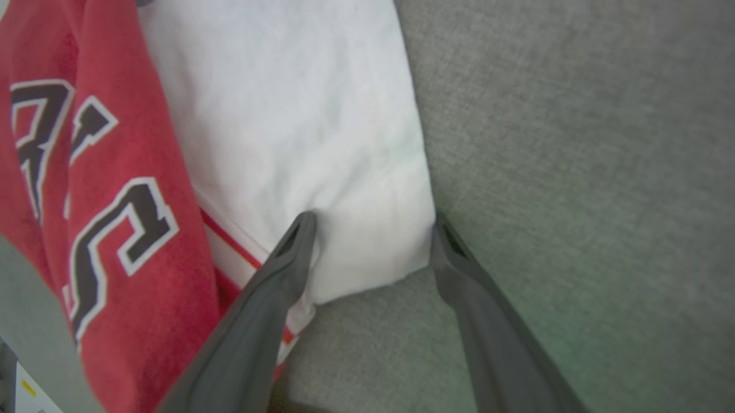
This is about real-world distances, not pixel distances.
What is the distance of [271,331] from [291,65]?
8.6 cm

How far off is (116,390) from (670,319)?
6.44 inches

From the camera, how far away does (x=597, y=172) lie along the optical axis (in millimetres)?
80

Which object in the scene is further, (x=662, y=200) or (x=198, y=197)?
(x=198, y=197)

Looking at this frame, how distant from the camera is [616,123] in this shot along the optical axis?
78 mm

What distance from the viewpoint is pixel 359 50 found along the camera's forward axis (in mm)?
92

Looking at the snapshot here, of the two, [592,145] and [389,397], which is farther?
[389,397]

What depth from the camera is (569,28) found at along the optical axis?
3.14 inches

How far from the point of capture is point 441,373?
0.096m

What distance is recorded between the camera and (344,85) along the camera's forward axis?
0.308 ft

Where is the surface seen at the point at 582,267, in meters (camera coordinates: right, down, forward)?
(0.065, 0.019, 0.082)

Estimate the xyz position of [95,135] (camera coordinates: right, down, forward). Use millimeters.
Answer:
(-86, -22, 85)

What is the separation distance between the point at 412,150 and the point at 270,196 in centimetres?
5.4

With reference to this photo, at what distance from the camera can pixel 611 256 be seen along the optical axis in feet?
0.263

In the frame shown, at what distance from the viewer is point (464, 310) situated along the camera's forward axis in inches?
2.95

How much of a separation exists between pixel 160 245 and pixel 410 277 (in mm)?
80

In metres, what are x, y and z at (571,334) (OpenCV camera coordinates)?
(0.064, 0.041, 0.084)

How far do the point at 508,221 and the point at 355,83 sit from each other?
66mm

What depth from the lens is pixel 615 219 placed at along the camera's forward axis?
0.079 meters

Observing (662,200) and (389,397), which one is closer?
(662,200)

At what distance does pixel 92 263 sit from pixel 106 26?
0.262 feet
